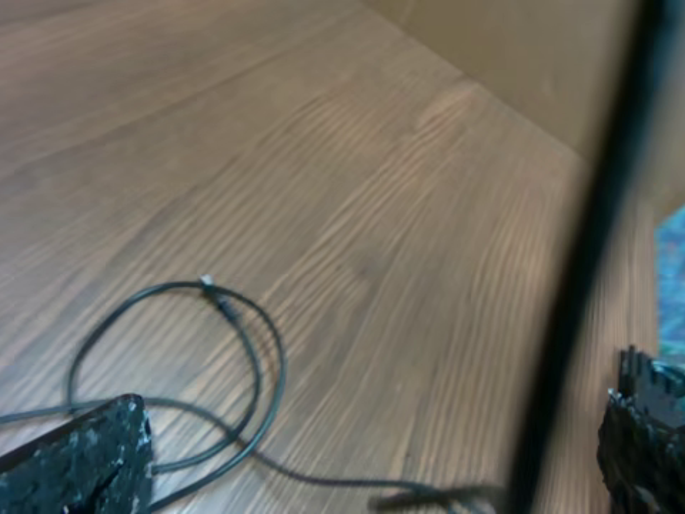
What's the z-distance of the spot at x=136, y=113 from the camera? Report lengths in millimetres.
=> Its depth is about 478 millimeters.
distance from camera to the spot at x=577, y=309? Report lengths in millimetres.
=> Around 545 millimeters.
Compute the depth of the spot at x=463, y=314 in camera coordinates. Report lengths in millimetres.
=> I'd say 474 millimeters.
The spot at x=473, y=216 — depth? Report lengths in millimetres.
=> That's 576 millimeters.
